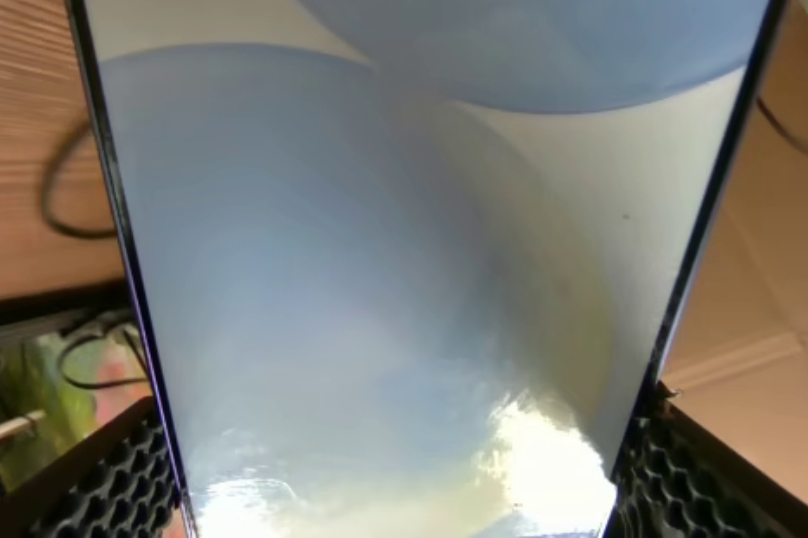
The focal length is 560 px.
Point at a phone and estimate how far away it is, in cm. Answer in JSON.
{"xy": [421, 104], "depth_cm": 6.3}
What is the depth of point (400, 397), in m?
0.083
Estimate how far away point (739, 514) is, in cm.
6.6
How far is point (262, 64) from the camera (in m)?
0.062
